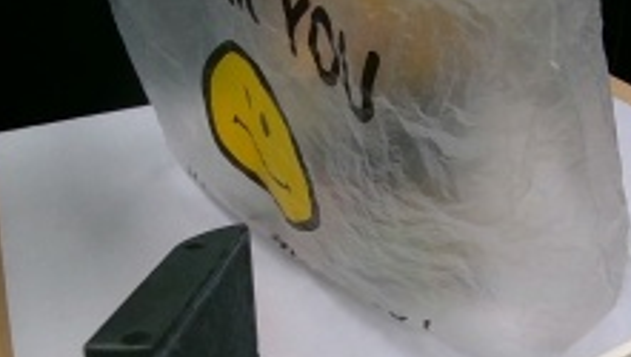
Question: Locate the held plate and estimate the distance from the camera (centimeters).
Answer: I'd need a view that shows the held plate, and this one doesn't.

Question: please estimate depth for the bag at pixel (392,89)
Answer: approx. 20.6 centimetres

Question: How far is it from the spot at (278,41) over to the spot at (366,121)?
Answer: approx. 5.1 centimetres

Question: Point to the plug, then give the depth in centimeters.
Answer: I can't spot any plug.

